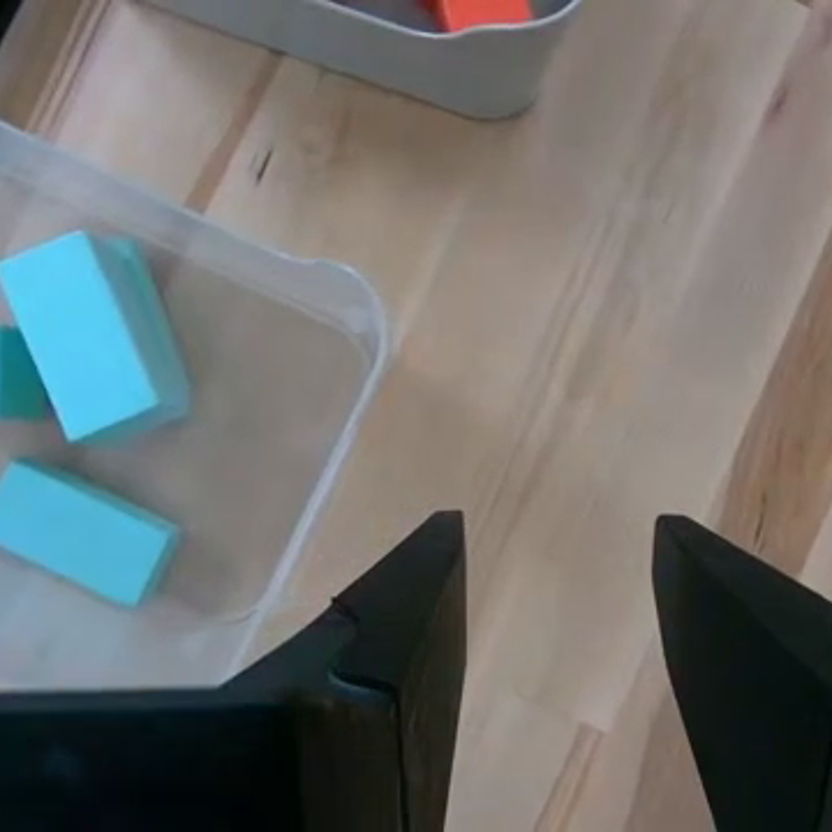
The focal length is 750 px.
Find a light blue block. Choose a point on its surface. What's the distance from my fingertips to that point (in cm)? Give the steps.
Where the fingertips would meet: pixel (583, 553), depth ≈ 11.0 cm
Light blue block: pixel (70, 528), depth ≈ 25.5 cm
Ahead = object depth - fingertip depth = 25.5 - 11.0 = 14.5 cm
Right of the fingertips ≈ -16.2 cm
Down from the fingertips ≈ 1.7 cm
Straight-line distance = sqrt(ahead^2 + right^2 + down^2) = sqrt(14.5^2 + (-16.2)^2 + 1.7^2) = 21.8 cm
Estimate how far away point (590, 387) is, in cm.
28.4
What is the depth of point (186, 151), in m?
0.28
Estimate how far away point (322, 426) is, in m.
0.28
